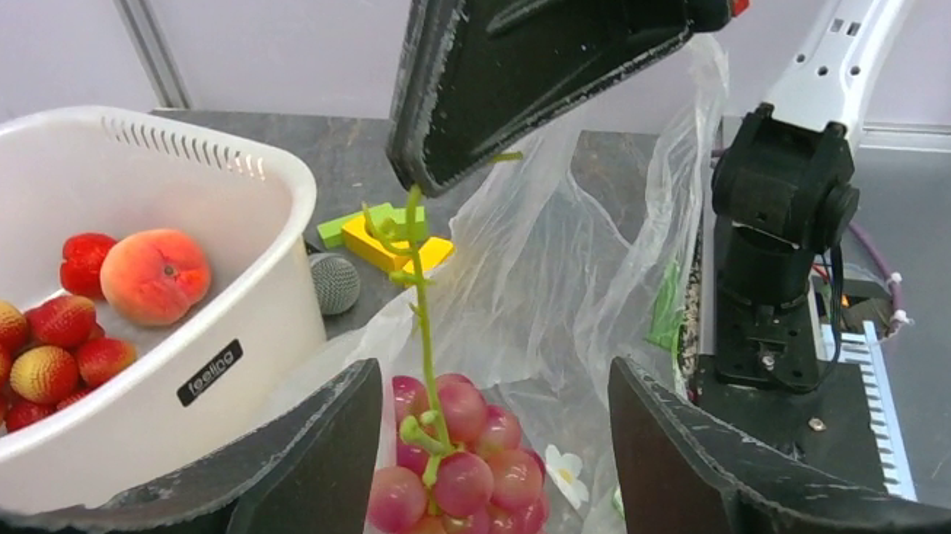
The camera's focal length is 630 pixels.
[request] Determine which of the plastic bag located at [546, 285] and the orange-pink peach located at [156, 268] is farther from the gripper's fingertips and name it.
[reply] The orange-pink peach
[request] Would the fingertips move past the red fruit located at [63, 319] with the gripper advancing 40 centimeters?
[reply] Yep
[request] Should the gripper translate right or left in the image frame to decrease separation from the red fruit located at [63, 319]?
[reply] Left
